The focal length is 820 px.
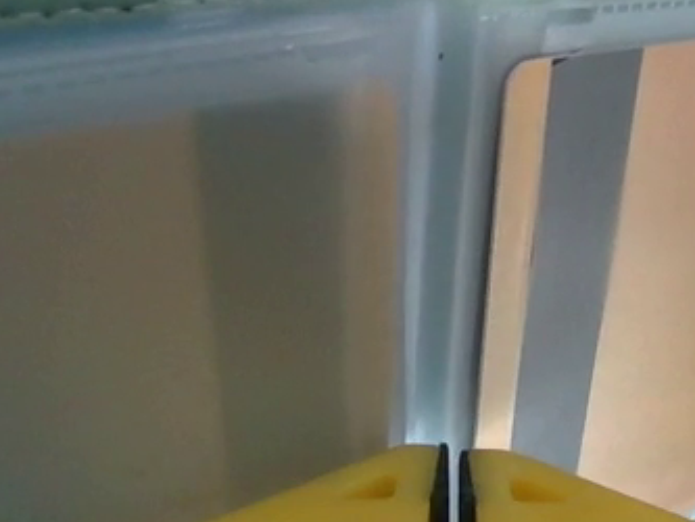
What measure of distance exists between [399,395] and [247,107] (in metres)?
0.043

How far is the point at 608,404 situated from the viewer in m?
0.119

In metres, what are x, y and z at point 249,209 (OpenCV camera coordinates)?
(-0.010, -0.005, 0.085)

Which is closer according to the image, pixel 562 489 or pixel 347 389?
pixel 562 489

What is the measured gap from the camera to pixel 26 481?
3.53 inches

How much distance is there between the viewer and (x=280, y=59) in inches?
3.10

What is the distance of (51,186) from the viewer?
0.076 meters

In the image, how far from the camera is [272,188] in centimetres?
8.5

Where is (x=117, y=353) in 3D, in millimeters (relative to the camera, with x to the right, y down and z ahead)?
(-23, 9, 87)

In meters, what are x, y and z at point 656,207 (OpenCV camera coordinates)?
(0.041, -0.007, 0.104)

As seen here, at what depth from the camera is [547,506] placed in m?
0.075

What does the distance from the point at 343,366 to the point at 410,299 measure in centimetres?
1.1

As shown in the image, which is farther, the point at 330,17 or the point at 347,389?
the point at 347,389

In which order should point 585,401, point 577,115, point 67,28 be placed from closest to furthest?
point 67,28 → point 577,115 → point 585,401

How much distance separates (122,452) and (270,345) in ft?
0.062

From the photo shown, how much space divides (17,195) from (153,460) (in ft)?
0.113

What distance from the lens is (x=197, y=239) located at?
0.084 m

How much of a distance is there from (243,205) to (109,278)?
1.4cm

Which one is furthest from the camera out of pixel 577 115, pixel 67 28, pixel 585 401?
pixel 585 401

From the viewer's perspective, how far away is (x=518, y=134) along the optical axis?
0.090m

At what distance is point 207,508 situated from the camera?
101 millimetres

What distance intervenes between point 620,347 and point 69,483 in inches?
2.83
